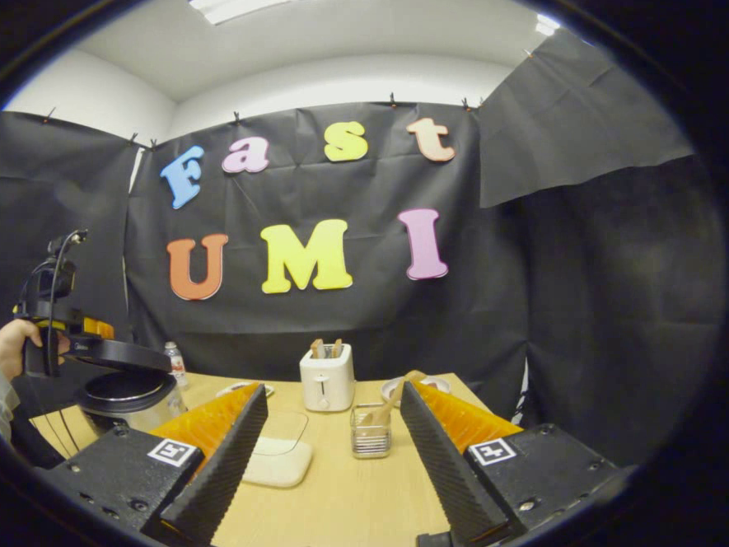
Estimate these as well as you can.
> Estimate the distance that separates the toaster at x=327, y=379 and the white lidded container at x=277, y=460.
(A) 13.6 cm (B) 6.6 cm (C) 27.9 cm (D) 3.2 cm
C
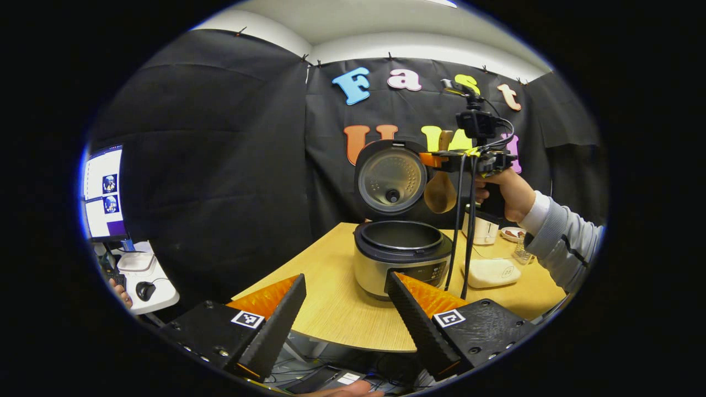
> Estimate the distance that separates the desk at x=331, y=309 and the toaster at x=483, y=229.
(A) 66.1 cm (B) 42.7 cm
A
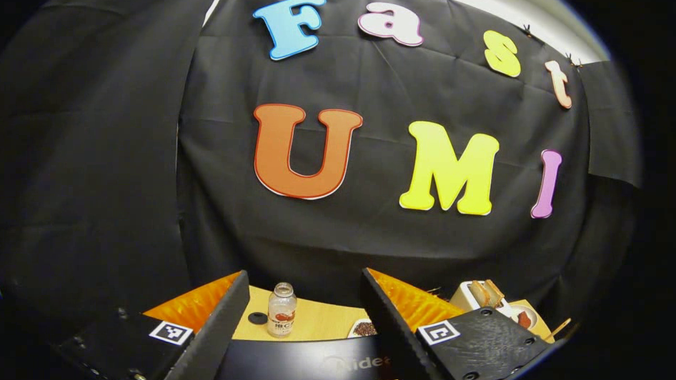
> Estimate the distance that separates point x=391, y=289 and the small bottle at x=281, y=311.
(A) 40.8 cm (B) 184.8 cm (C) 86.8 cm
A
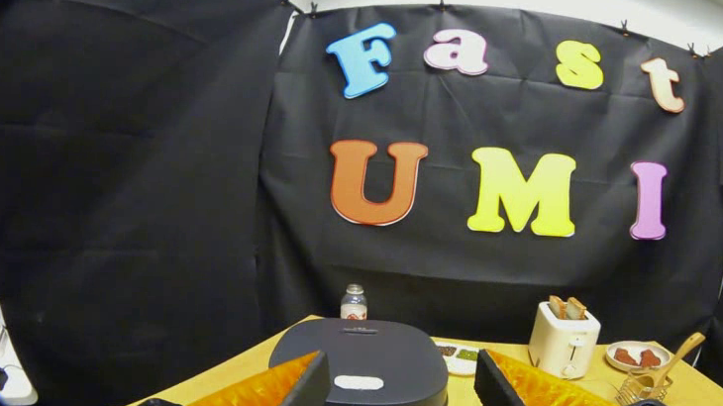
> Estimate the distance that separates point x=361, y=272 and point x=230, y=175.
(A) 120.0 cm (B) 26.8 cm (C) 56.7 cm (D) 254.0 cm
C
